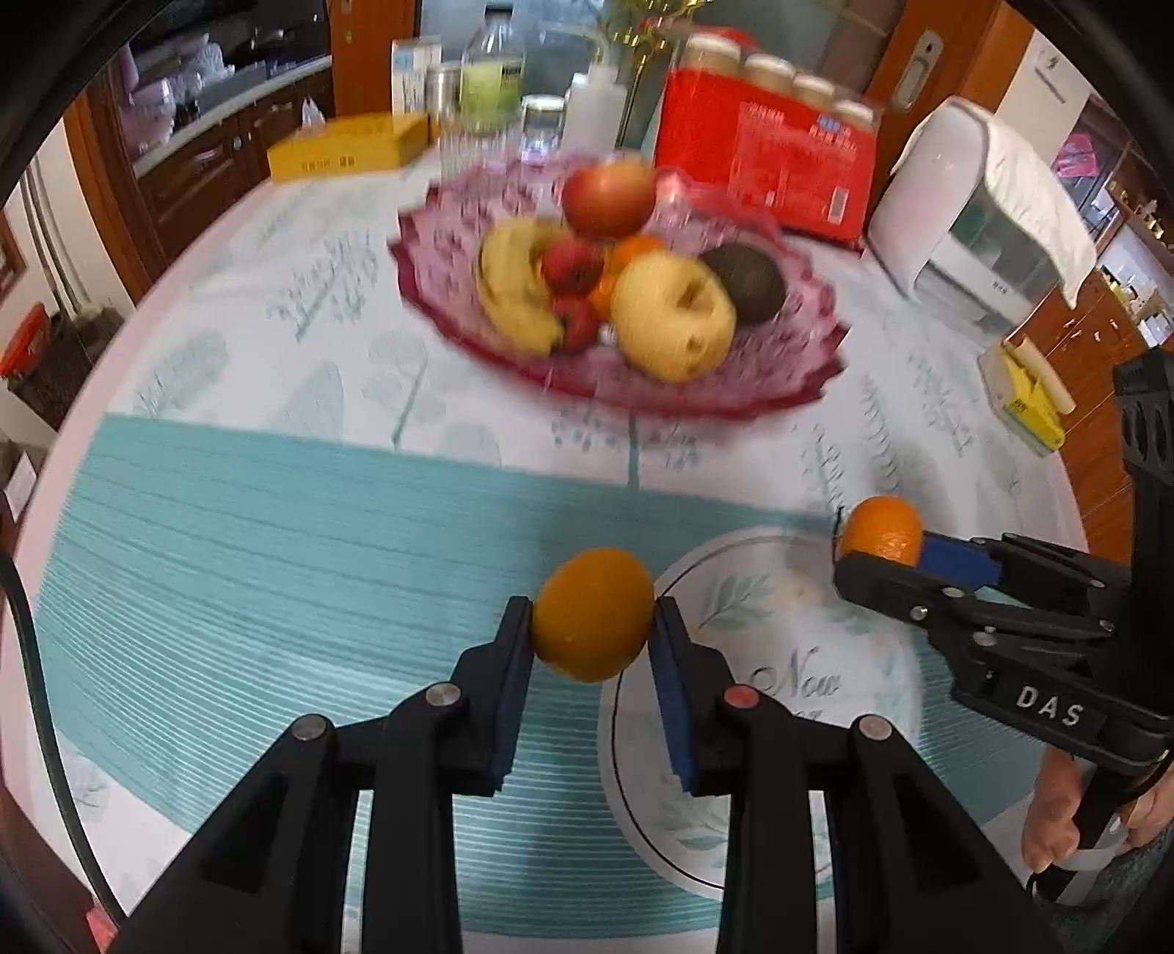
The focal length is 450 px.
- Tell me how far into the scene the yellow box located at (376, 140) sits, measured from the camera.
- I'd say 330 mm.
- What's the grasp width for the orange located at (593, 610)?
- Just about 29 mm.
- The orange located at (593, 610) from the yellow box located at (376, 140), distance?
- About 517 mm apart.
